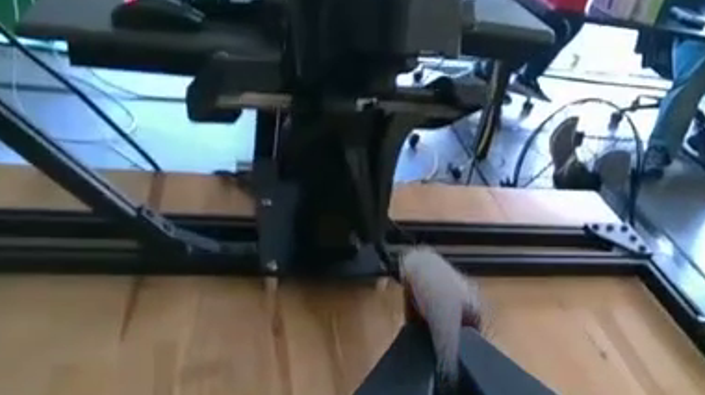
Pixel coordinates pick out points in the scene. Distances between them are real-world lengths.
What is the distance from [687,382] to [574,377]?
4.57 inches

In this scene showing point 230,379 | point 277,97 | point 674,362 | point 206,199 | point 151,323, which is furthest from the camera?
point 206,199

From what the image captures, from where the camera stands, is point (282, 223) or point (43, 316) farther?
point (282, 223)

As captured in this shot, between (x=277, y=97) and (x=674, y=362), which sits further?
(x=674, y=362)

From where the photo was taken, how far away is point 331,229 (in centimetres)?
56.4

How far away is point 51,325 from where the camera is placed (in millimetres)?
482

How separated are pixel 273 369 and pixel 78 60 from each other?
0.60 metres

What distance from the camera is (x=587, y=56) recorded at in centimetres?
329.7

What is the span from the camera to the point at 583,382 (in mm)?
508

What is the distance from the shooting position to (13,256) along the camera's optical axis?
52.5 cm

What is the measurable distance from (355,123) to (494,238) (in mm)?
377

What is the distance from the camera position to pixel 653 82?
3317 mm

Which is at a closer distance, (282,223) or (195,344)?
(195,344)

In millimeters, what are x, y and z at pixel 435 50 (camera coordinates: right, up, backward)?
(43, 74, -313)

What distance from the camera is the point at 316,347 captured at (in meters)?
0.50

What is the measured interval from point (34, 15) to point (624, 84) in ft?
10.33

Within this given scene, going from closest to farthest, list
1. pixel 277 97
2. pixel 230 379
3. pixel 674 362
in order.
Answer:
pixel 277 97 < pixel 230 379 < pixel 674 362

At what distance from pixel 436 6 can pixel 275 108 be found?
0.326 ft

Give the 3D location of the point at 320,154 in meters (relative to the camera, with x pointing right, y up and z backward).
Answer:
(-0.018, 0.024, -0.358)

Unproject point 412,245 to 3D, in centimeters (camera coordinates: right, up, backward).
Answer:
(6.5, -5.2, -63.5)

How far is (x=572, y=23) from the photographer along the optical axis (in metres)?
2.37

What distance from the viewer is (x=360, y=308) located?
55.2cm

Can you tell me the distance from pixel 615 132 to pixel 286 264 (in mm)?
2842
